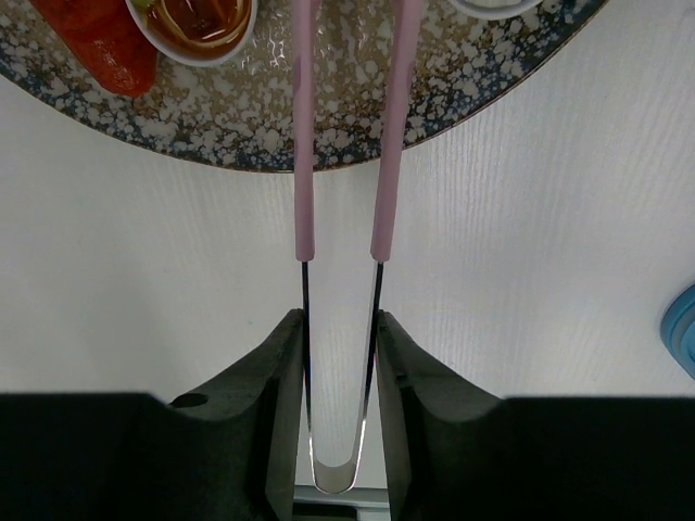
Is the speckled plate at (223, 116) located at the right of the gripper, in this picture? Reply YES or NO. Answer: NO
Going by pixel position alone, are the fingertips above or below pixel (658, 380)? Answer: above
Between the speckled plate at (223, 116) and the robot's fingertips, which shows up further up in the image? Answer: the speckled plate at (223, 116)
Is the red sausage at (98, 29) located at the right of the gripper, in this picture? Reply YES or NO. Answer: NO
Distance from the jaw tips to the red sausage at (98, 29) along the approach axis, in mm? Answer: about 63 mm
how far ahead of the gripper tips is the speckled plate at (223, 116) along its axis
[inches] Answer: about 2.9 in
